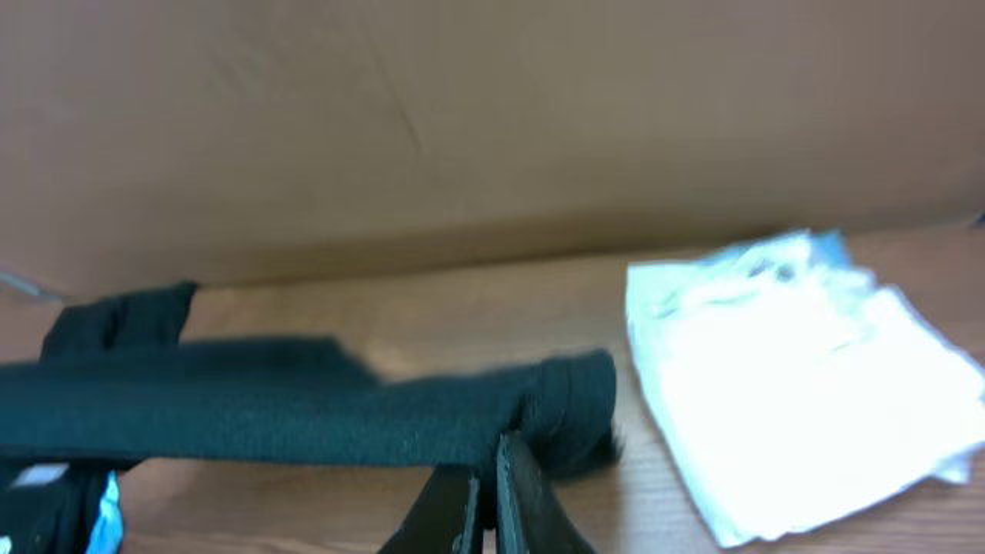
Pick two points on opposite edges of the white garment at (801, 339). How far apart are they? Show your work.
True span ≈ 26.4 cm
Edges: (774, 238), (848, 513)
Span in pixels = √((848 − 774)² + (513 − 238)²) = 285 px
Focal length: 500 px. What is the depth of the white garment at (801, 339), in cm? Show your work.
Distance from the camera = focal length × true span ÷ span in pixels = 500 × 26.4 ÷ 285 = 46.3 cm
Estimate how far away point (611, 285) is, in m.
0.681
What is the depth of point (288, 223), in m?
0.674
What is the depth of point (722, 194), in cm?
60.0
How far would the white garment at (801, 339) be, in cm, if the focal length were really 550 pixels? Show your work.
Distance from the camera = focal length × true span ÷ span in pixels = 550 × 26.4 ÷ 285 = 50.9 cm
